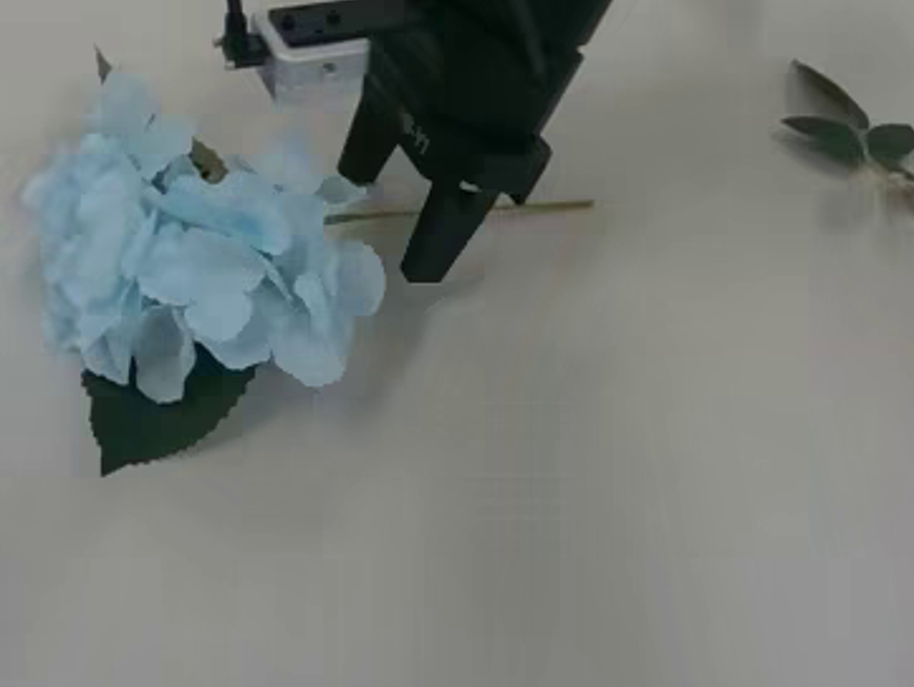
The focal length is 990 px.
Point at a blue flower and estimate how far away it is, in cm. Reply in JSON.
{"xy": [178, 261], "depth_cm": 38.8}
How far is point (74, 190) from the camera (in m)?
0.421
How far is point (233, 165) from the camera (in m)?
0.510
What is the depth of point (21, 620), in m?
0.361
